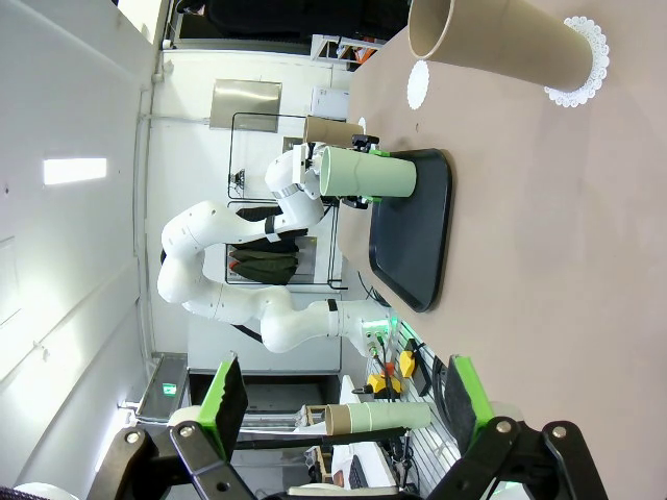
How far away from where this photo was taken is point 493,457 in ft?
0.247

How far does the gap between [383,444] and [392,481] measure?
174 mm

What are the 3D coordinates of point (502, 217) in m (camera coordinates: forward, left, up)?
(0.408, -0.194, 0.048)

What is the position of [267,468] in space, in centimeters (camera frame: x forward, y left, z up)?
(321.5, 65.6, -201.1)

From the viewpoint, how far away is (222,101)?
3.651 m

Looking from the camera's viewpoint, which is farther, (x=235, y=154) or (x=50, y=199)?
(x=235, y=154)

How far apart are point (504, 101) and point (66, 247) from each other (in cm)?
274.4

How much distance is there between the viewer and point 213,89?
3.592 metres

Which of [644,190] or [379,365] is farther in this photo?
[379,365]

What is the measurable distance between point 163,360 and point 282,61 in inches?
146.56

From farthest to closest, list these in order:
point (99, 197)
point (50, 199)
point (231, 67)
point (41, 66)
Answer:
1. point (231, 67)
2. point (99, 197)
3. point (50, 199)
4. point (41, 66)

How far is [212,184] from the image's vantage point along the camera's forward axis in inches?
152.06

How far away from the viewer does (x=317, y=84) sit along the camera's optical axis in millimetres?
3832

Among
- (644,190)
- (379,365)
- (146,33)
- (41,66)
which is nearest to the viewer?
(644,190)

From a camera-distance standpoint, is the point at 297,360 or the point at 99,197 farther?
the point at 297,360

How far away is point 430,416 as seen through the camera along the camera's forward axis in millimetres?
845

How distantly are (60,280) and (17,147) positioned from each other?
100.1 centimetres

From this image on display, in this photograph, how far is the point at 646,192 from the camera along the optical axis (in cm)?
21.5

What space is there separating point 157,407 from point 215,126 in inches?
120.72

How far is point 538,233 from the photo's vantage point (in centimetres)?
34.8

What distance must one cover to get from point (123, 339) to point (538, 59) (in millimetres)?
3866

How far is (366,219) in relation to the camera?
0.940 metres

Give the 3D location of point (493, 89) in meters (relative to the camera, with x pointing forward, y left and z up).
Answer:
(0.412, -0.197, 0.212)
